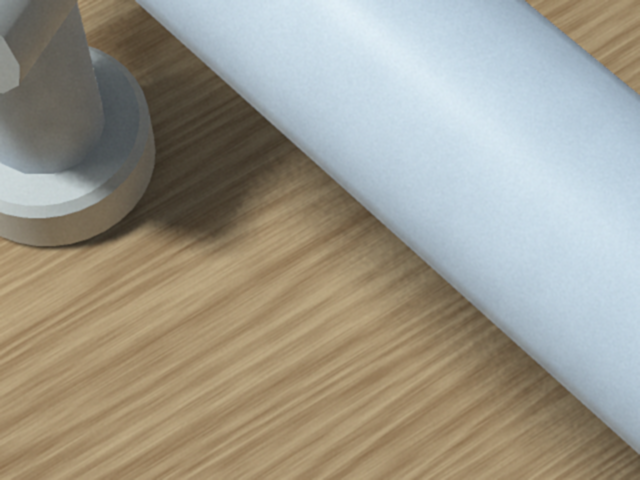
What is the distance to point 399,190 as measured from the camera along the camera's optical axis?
12.88 inches

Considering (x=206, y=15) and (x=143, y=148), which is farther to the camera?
(x=143, y=148)

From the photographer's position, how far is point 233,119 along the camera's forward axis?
2.535ft

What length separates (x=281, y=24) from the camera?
1.086 ft

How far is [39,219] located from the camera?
0.715m

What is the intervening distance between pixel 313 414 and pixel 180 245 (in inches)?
4.05

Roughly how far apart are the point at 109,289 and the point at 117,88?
0.301ft

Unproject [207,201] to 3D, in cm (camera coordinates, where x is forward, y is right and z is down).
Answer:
(75.2, -5.2, -1.8)

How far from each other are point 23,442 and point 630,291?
1.451ft

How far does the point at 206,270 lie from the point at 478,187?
429 millimetres

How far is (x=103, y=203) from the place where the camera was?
28.41 inches

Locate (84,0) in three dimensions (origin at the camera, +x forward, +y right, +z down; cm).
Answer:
(80.6, -11.7, -11.9)

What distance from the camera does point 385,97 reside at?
32.2 cm

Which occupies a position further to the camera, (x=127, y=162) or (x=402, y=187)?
(x=127, y=162)

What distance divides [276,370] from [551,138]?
41.2 cm

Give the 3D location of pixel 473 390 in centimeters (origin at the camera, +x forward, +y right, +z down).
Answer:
(70.8, 6.7, 6.6)

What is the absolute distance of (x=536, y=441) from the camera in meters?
0.696

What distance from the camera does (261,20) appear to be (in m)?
0.333

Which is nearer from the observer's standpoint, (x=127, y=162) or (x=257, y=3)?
(x=257, y=3)

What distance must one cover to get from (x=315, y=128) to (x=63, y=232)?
40.9cm

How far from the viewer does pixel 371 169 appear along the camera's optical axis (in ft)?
1.082
